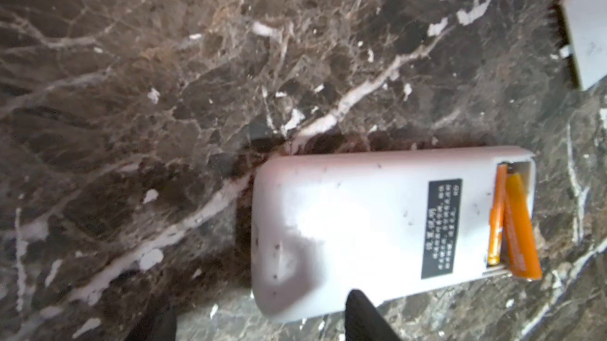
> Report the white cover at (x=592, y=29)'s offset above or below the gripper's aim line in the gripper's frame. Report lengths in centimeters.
6.0 centimetres up
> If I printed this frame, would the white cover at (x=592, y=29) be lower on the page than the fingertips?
no
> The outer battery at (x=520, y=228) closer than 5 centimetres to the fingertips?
no
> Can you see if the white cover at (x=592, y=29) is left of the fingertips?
no
